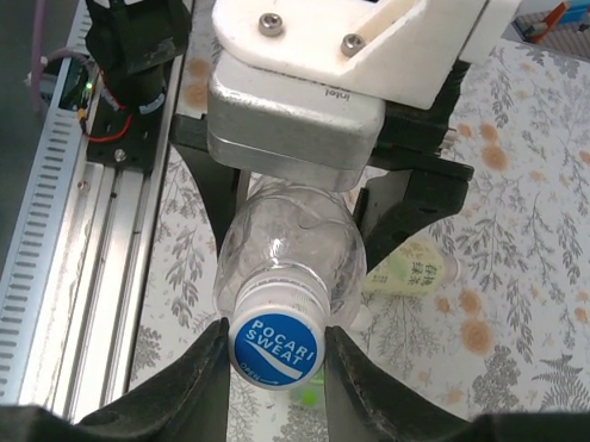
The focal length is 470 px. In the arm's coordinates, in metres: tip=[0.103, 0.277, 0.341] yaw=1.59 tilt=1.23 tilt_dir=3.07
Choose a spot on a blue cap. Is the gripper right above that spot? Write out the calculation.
Blue cap: pixel (278, 338)
Where the gripper would land: (279, 334)
Error right in the picture ≈ -0.003 m
Error up in the picture ≈ -0.004 m
Picture right, in the arm's axes = (cos(yaw), sin(yaw)) = (cos(1.59), sin(1.59)) = (-0.019, 1.000)
Picture up, in the arm's axes = (-sin(yaw), cos(yaw)) = (-1.000, -0.019)
Move = error right × picture right + error up × picture up = -0.003 × (-0.019, 1.000) + (-0.004) × (-1.000, -0.019) = (0.004, -0.003) m
Goal = tip + move = (0.103, 0.277) + (0.004, -0.003) = (0.107, 0.274) m
Length of the move = √(0.004² + (-0.003)²) = 0.005 m
Lined up (within 0.02 m)? 0.005 < 0.02, so yes
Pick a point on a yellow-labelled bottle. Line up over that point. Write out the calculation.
Yellow-labelled bottle: pixel (416, 272)
Where the gripper would land: (279, 334)
Error right in the picture ≈ 0.217 m
Error up in the picture ≈ 0.140 m
Picture right, in the arm's axes = (cos(yaw), sin(yaw)) = (cos(1.59), sin(1.59)) = (-0.019, 1.000)
Picture up, in the arm's axes = (-sin(yaw), cos(yaw)) = (-1.000, -0.019)
Move = error right × picture right + error up × picture up = 0.217 × (-0.019, 1.000) + 0.140 × (-1.000, -0.019) = (-0.144, 0.214) m
Goal = tip + move = (0.103, 0.277) + (-0.144, 0.214) = (-0.041, 0.491) m
Length of the move = √((-0.144)² + 0.214²) = 0.258 m
Lined up already (within 0.02 m)? 0.258 ≥ 0.02, so no
